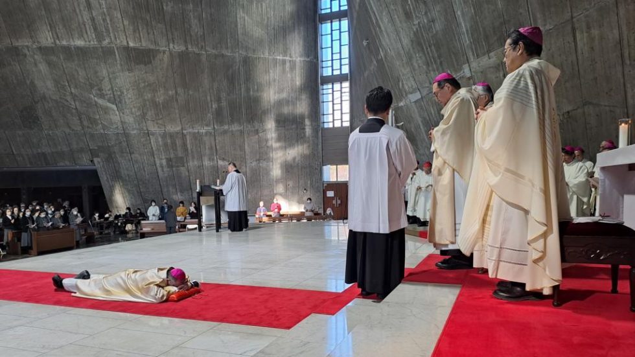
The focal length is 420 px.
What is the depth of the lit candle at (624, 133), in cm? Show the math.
Edges: (625, 118), (624, 147)
Real size ≈ 24.3 cm
Apparent size = √((625 − 624)² + (147 − 118)²) = 29 px
Depth = focal length × real size ÷ apparent size = 420 × 24.3 ÷ 29 = 351.9 cm
